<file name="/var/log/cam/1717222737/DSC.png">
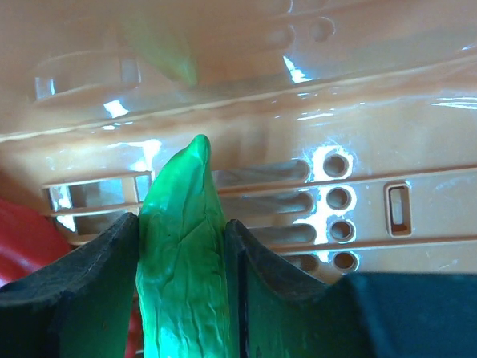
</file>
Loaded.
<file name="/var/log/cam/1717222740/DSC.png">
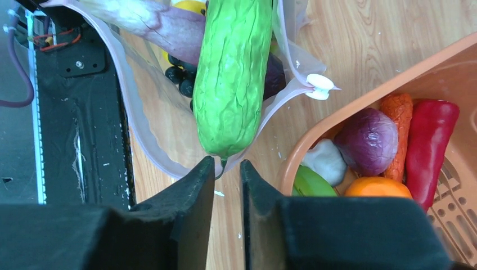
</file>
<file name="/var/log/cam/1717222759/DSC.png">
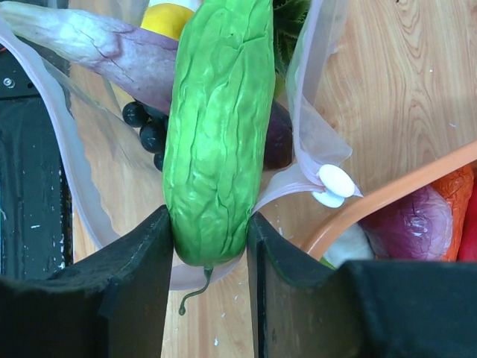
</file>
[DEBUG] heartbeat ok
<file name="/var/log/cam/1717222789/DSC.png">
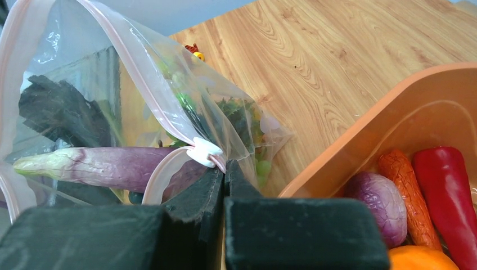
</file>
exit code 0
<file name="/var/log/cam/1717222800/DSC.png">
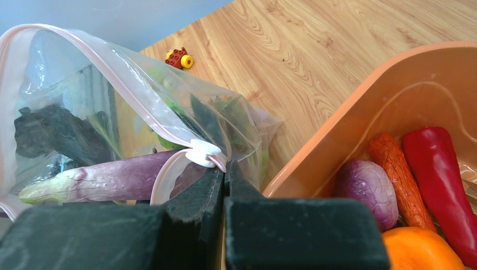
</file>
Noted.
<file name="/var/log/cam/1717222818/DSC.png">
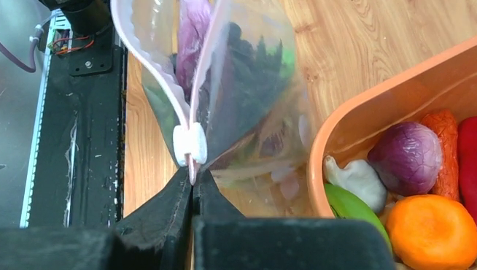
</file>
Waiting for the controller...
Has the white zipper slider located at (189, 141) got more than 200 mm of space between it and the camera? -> No.
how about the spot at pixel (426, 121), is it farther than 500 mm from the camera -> No.
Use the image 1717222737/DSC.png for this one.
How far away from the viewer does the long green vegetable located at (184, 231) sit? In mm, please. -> 130 mm.
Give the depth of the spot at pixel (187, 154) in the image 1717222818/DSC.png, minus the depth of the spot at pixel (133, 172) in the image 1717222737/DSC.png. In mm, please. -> -52 mm.
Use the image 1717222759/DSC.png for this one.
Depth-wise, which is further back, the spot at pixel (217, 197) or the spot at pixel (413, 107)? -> The spot at pixel (413, 107).
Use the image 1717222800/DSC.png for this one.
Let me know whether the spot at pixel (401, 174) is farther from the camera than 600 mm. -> No.
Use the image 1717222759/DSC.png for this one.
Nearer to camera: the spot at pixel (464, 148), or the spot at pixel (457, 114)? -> The spot at pixel (464, 148).
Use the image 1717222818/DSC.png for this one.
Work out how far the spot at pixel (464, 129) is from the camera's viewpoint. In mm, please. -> 364 mm.
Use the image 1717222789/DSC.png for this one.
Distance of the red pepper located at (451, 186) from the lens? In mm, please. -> 246 mm.
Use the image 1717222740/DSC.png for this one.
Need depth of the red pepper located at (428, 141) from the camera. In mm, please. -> 279 mm.
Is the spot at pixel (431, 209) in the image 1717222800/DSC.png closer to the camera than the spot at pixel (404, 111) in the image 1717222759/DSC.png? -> Yes.
